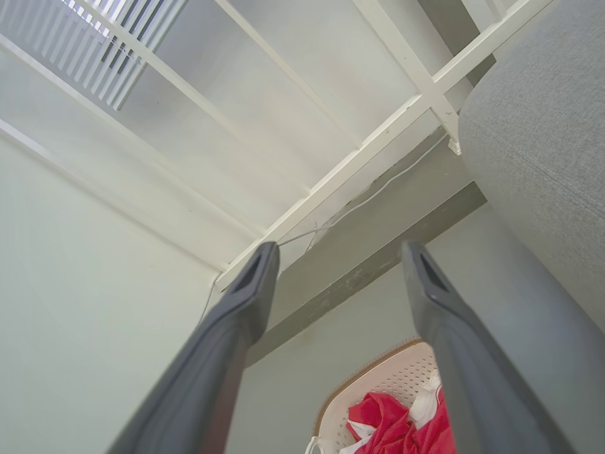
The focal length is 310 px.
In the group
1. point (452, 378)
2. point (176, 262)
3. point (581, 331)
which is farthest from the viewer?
point (176, 262)

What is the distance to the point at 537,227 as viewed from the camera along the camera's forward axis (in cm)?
28.3

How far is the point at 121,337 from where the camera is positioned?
93.9 centimetres

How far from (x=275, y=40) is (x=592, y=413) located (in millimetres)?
1026

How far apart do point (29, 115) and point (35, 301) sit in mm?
491

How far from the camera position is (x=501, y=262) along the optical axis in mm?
568

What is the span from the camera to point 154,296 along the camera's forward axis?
38.55 inches

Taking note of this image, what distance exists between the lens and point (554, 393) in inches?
15.21

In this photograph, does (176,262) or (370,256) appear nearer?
(370,256)

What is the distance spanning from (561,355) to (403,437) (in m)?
0.266

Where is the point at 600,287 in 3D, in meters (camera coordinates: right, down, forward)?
(0.227, 0.047, 0.210)

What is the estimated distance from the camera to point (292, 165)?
3.540 feet

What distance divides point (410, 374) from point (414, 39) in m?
0.891

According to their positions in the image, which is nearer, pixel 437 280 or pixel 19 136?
pixel 437 280

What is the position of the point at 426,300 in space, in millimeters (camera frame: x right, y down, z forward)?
(33, 20, 80)

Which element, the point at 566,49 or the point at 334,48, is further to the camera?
the point at 334,48

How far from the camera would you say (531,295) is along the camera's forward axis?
1.601ft

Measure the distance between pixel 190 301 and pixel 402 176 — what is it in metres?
0.781

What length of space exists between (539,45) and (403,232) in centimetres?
48.8

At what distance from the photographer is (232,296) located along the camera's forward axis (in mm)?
86

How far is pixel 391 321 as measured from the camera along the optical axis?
0.701 metres

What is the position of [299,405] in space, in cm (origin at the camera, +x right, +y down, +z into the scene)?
(-0.6, 44.7, 77.4)

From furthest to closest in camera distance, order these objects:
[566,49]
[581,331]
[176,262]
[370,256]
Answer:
[176,262], [370,256], [581,331], [566,49]
